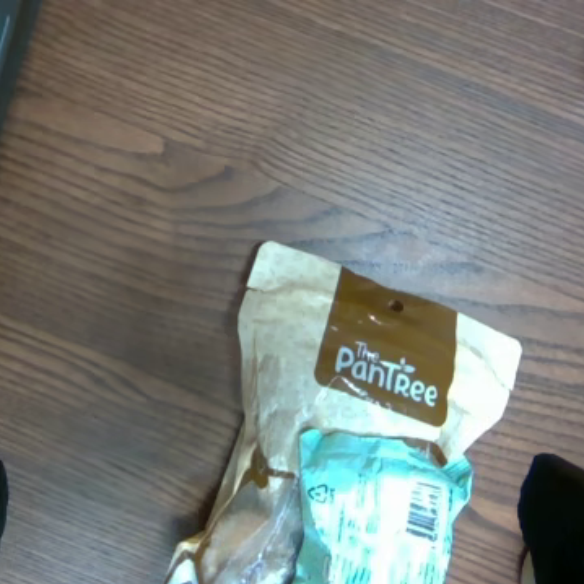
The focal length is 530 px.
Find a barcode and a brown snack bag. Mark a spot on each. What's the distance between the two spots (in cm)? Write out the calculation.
Barcode: pixel (425, 498), depth: about 23.7 cm
Brown snack bag: pixel (371, 363), depth: about 25.7 cm
Offset in the image plane: about 6.1 cm
Depth offset = 25.7 - 23.7 = 2.0 cm
Total distance = sqrt(offset in the image plane^2 + depth offset^2) = sqrt(6.1^2 + 2.0^2) = 6.4 cm
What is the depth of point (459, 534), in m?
0.294
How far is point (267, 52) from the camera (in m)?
0.285
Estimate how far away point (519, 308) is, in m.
0.289
